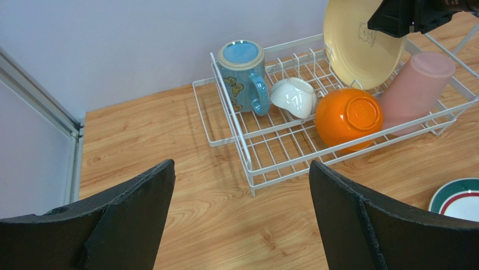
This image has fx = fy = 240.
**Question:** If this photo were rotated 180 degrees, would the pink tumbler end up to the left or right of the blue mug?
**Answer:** left

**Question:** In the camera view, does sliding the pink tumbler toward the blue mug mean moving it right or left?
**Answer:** left

